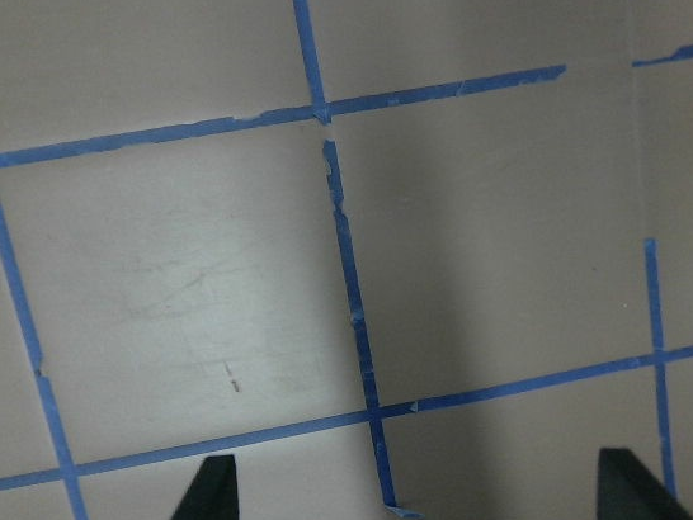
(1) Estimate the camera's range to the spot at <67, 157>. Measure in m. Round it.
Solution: 0.42 metres
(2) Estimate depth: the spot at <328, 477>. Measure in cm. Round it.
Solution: 48 centimetres
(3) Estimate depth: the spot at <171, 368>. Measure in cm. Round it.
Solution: 46 centimetres
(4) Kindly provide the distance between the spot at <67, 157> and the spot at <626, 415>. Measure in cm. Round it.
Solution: 48 centimetres
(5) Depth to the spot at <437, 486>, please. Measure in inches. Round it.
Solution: 19 inches
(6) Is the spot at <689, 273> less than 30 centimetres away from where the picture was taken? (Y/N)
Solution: N
